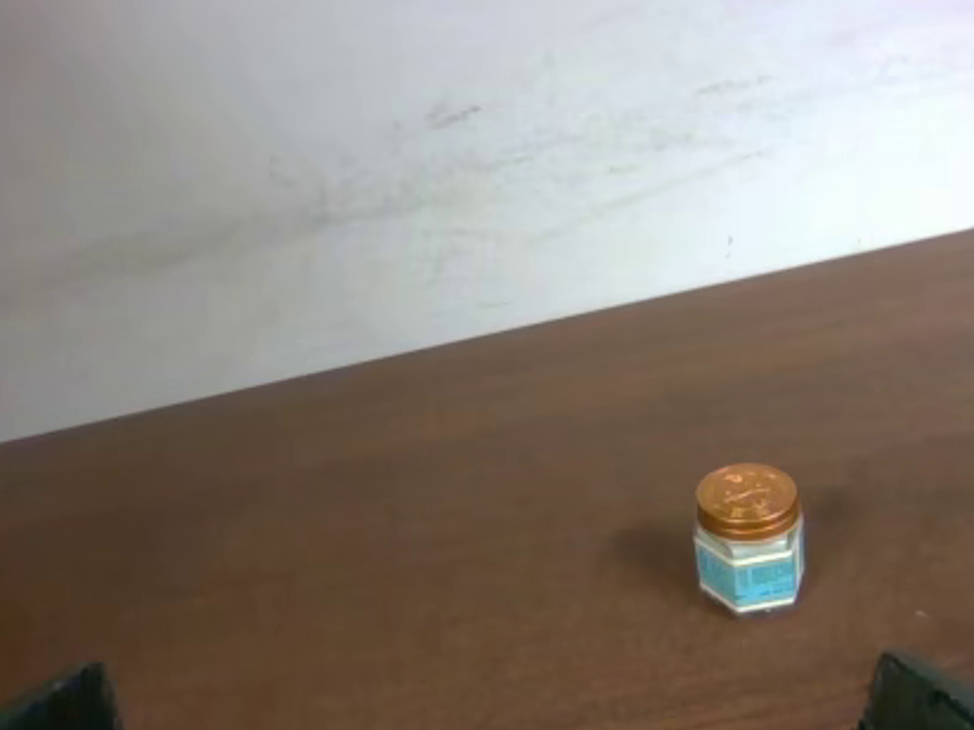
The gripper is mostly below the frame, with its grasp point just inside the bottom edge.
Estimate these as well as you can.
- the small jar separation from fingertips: 23 cm
